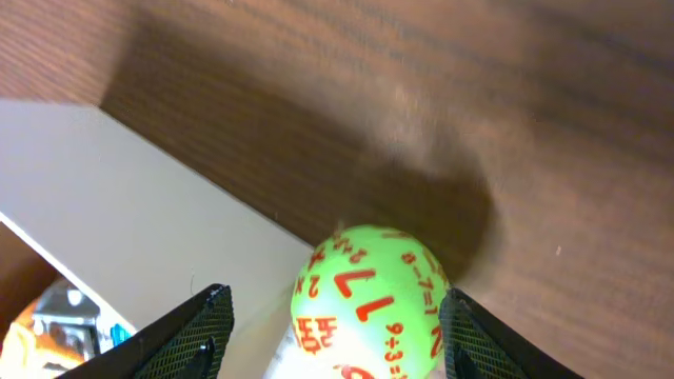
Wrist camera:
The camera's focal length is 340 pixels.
I'd like the distance from the camera to pixel (269, 86). Answer in centimeters.
18.7
how far is pixel (32, 206) from pixel (283, 280) in real life
Answer in centimeters.
10.6
Distance, pixel (602, 351) to pixel (429, 107) (centimeters)?
13.6
How far away from the viewer does pixel (634, 53) sit (centimeters)?
13.6
How far from the camera would you say pixel (385, 157) is (centimeters)?
17.2
